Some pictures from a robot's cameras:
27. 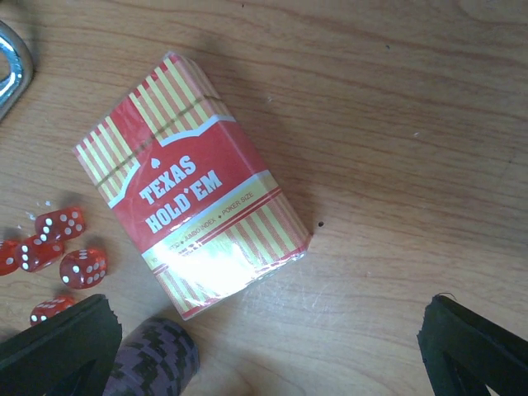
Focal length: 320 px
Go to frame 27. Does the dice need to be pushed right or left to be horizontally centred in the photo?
Right.

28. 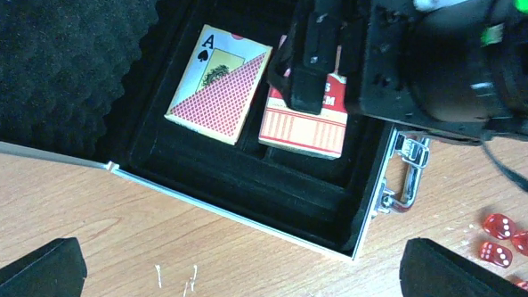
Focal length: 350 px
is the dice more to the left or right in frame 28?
Right.

